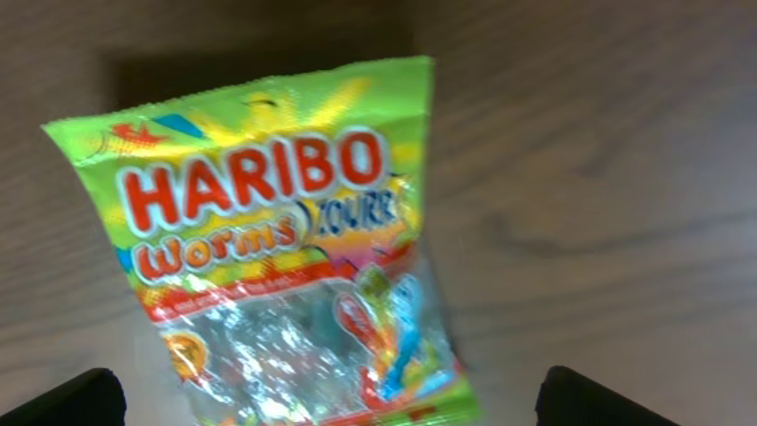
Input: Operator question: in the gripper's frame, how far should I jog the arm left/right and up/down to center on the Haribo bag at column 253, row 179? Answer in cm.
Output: left by 2.8, then up by 2.0
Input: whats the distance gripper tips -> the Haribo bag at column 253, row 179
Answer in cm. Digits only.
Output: 10.4
